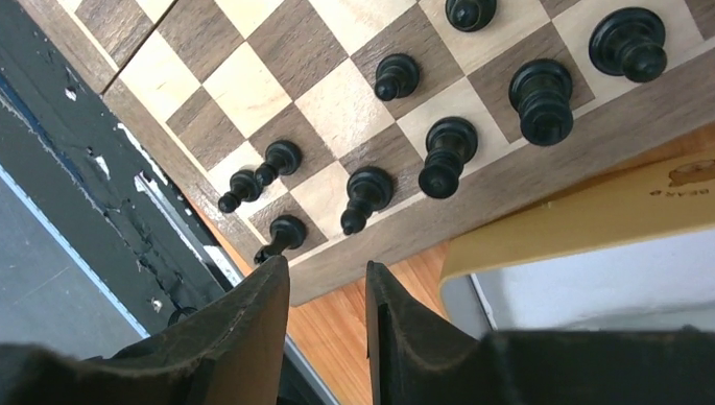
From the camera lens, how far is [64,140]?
0.885 feet

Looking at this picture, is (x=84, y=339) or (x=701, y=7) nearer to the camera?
(x=701, y=7)

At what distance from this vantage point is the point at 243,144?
0.200 meters

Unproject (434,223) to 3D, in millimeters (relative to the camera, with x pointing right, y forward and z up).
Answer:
(33, 191, -9)

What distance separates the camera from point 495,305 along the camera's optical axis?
230 millimetres

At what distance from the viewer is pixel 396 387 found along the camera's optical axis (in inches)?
2.55

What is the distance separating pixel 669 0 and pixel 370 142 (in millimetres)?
104

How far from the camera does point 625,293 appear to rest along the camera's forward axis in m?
0.206

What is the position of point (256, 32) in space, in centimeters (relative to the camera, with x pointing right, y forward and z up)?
(-3.9, 17.3, 6.5)

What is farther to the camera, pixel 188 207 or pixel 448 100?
pixel 188 207

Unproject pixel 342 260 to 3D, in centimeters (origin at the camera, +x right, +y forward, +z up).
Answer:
(-0.7, 21.6, -2.8)

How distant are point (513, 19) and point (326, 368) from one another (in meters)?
0.239

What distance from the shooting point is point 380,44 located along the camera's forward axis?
6.37 inches

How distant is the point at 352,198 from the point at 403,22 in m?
0.067

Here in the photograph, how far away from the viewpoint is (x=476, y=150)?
0.540 feet

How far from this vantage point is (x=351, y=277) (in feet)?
0.718

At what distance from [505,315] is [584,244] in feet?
0.306

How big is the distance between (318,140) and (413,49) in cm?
5.4

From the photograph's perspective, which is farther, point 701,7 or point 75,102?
point 75,102

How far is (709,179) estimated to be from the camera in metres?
0.151

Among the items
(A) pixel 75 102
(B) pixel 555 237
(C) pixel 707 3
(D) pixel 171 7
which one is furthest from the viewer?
(A) pixel 75 102

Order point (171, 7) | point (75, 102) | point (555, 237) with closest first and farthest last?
point (555, 237), point (171, 7), point (75, 102)
